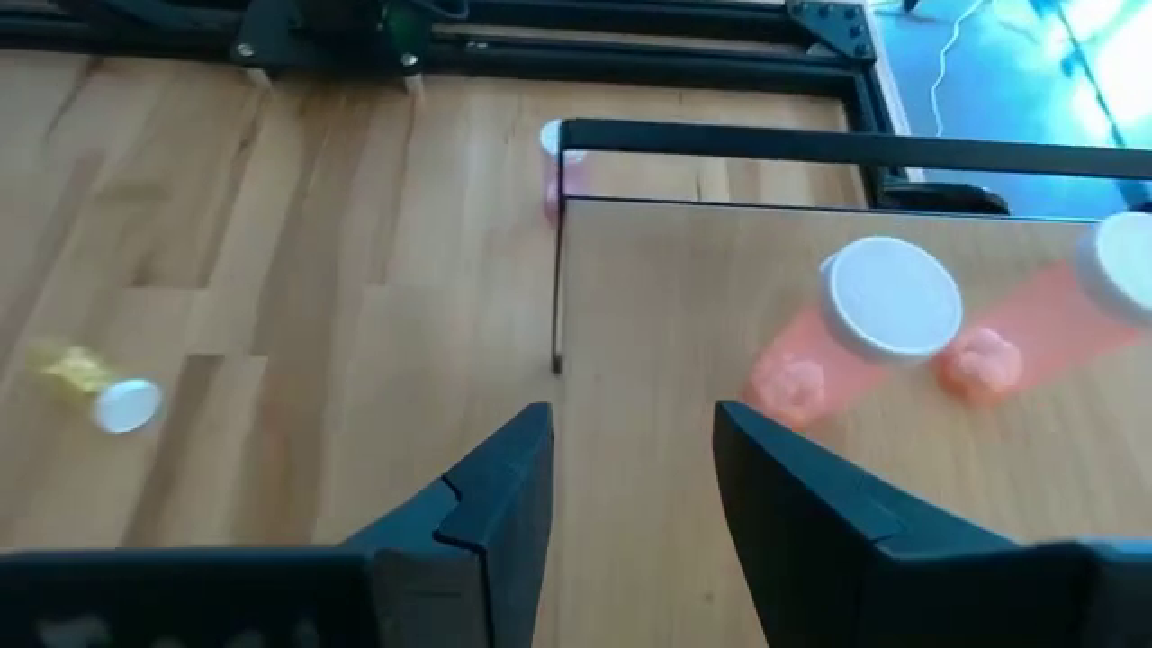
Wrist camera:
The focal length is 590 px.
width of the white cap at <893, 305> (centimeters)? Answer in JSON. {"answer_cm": 3}
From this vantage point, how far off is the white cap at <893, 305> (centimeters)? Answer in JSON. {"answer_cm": 11}
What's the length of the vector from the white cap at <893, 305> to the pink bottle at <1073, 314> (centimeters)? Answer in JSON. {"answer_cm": 5}
